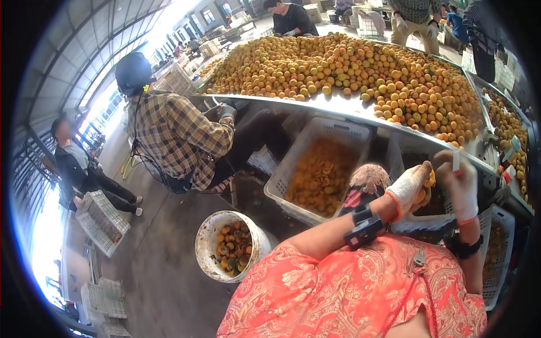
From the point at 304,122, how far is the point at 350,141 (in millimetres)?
355

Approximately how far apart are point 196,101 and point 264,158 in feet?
3.661

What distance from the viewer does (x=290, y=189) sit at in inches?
36.17

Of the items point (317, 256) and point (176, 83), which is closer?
point (317, 256)

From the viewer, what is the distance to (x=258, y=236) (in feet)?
2.057

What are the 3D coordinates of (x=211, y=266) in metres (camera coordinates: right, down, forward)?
(-0.294, 0.454, 0.649)

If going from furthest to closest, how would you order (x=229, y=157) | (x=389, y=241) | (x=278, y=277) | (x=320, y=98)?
(x=320, y=98)
(x=229, y=157)
(x=389, y=241)
(x=278, y=277)

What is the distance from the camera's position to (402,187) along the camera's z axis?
240mm

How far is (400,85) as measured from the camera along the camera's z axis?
0.589 m

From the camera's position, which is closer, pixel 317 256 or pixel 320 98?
pixel 317 256

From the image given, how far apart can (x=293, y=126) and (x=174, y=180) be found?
75.7cm

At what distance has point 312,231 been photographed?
0.306m

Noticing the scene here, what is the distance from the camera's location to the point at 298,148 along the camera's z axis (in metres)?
0.895

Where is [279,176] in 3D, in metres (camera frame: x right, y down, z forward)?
(0.017, 0.049, 0.832)

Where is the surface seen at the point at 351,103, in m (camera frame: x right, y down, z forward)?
(0.410, -0.344, 0.839)

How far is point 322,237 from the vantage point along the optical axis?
0.287 m

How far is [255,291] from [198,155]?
620 mm

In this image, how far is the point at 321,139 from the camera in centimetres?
103.4

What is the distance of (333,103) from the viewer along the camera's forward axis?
0.833 m

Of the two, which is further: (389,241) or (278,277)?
(389,241)

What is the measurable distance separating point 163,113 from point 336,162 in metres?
0.887

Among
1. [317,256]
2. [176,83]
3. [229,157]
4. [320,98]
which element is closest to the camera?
[317,256]

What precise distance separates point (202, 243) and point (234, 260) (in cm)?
16.9
